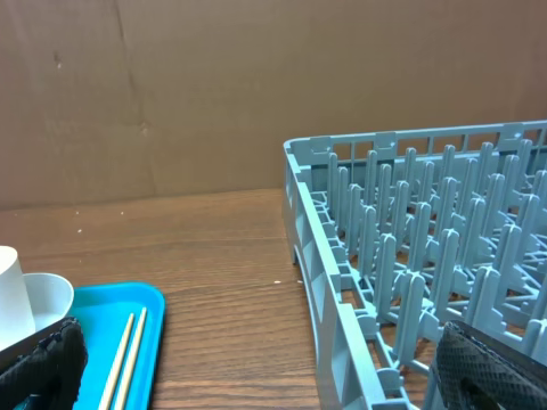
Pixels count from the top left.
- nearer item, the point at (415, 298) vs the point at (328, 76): The point at (415, 298)
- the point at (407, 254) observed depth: 44 centimetres
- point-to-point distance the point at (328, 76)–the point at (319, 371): 44 centimetres
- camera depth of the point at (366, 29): 54 centimetres
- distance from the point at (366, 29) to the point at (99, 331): 52 centimetres
